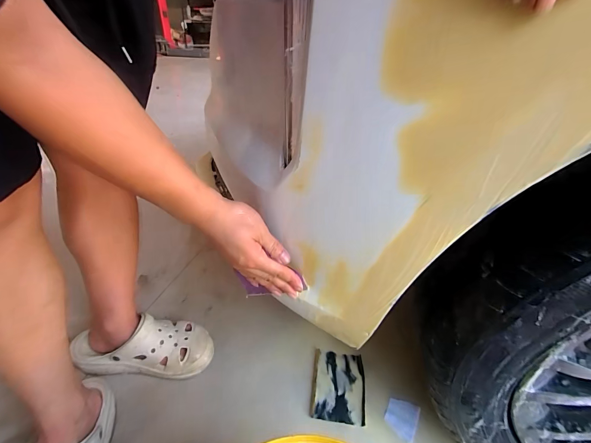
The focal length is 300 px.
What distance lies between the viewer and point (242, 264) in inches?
15.33

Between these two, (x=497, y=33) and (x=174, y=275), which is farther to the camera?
(x=174, y=275)

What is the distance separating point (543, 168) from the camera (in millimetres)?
230

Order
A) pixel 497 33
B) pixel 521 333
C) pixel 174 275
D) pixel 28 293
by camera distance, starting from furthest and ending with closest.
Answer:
pixel 174 275, pixel 28 293, pixel 521 333, pixel 497 33

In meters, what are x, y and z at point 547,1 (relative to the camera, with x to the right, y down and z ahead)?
(0.149, -0.132, 0.183)

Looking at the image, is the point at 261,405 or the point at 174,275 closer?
the point at 261,405

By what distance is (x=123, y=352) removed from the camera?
0.58 metres

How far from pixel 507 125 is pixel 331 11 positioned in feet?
0.56

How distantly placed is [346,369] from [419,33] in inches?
24.98

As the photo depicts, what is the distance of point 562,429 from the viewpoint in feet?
1.30

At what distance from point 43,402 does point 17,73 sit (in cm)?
45.4

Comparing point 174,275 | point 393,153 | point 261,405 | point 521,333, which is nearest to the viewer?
point 393,153

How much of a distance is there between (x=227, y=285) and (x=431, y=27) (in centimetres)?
77.2

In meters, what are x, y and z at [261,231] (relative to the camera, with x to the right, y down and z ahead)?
(-0.045, 0.012, 0.387)

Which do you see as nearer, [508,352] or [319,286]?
[508,352]

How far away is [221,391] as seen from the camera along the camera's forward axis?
24.05 inches

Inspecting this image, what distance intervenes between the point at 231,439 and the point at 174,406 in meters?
0.14

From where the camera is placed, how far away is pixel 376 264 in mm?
345

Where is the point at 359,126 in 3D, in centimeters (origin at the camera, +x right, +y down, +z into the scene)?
(6.0, -9.2, 28.9)

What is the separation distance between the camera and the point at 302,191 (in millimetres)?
361

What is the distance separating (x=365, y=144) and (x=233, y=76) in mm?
284

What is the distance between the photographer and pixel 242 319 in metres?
0.76

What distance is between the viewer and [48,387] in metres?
0.43
